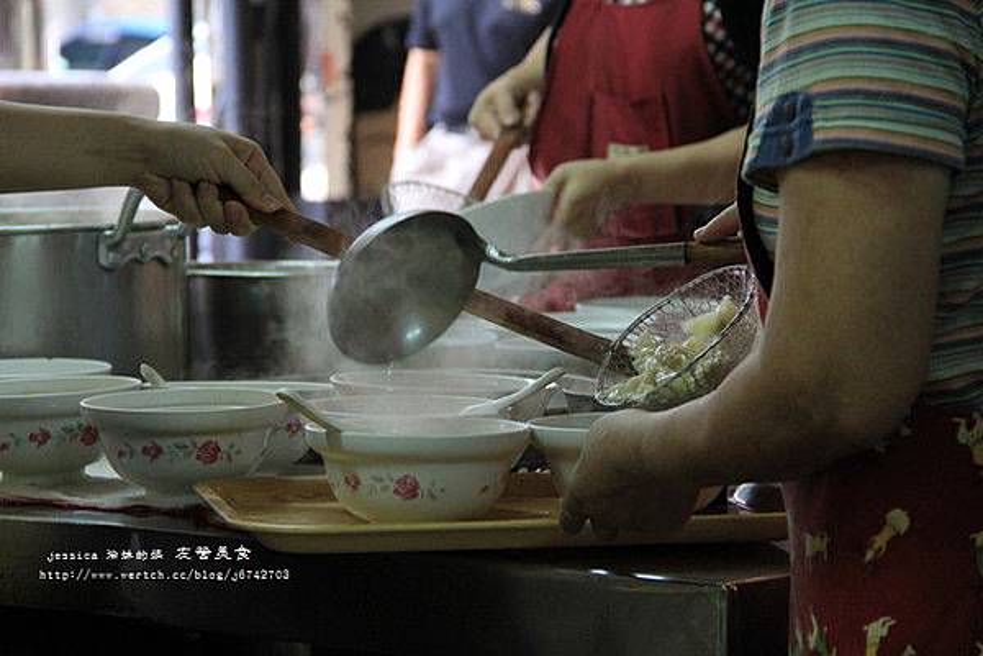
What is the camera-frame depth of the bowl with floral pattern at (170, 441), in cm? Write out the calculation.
Opposite edges: (81, 410), (286, 410)
Physical size across the line of sight ≈ 16.6 cm
Apparent size = 286 - 81 = 205 px
Focal length ≈ 2710 px
Depth = focal length * physical size / apparent size = 2710 * 16.6 / 205 = 219.4 cm
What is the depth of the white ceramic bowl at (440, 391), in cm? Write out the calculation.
Opposite edges: (333, 385), (551, 398)
Physical size across the line of sight ≈ 18.7 cm
Apparent size = sqrt((551 - 333)^2 + (398 - 385)^2) = 218 px
Depth = focal length * physical size / apparent size = 2710 * 18.7 / 218 = 232.5 cm
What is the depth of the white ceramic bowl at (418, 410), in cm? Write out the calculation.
Opposite edges: (326, 416), (504, 416)
Physical size across the line of sight ≈ 14.5 cm
Apparent size = 504 - 326 = 178 px
Depth = focal length * physical size / apparent size = 2710 * 14.5 / 178 = 220.8 cm
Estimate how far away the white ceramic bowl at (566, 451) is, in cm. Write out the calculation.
Opposite edges: (561, 414), (561, 493)
Physical size across the line of sight ≈ 6.0 cm
Apparent size = 493 - 414 = 79 px
Depth = focal length * physical size / apparent size = 2710 * 6.0 / 79 = 205.8 cm
